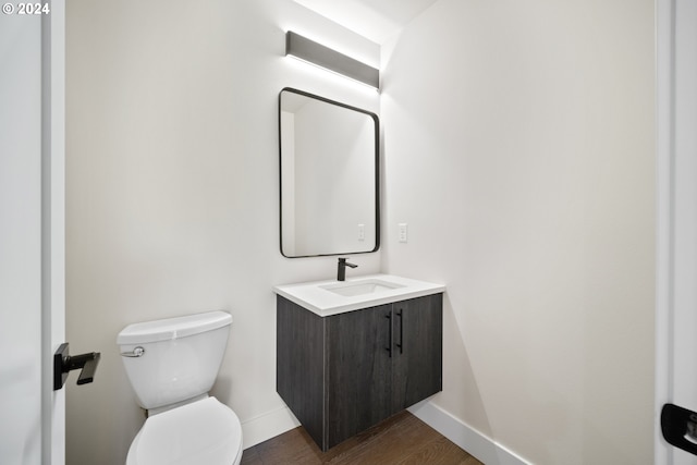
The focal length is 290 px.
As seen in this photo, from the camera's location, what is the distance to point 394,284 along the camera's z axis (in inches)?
73.2

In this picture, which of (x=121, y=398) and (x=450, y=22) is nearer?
(x=121, y=398)

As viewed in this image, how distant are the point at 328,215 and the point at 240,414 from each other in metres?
1.29

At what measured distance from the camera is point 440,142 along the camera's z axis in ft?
5.86

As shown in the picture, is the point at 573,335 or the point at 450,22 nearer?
the point at 573,335

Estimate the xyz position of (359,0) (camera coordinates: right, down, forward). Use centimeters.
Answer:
(7, -142, 180)

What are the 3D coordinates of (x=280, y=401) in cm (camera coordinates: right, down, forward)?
(-41, 102, 177)

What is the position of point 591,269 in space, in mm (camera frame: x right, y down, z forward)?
(986, 150, 1190)

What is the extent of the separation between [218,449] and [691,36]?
1596 millimetres

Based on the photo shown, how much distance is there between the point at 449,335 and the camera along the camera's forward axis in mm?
1750

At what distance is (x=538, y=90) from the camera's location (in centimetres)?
134

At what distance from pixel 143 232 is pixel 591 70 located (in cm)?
207

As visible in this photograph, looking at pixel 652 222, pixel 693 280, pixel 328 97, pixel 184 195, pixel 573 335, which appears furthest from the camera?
pixel 328 97

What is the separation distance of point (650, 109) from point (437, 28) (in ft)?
4.03

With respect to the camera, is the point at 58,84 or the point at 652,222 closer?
the point at 58,84

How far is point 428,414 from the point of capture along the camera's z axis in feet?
6.07

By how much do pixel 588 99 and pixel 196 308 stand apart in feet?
6.63

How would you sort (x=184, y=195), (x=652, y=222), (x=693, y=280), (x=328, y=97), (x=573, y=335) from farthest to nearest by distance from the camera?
(x=328, y=97), (x=184, y=195), (x=573, y=335), (x=652, y=222), (x=693, y=280)

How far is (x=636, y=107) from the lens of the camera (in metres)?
1.07

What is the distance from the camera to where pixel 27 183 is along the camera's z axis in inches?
17.2

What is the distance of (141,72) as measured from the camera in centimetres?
139

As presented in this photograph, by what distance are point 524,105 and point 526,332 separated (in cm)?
108

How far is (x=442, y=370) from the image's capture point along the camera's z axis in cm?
179
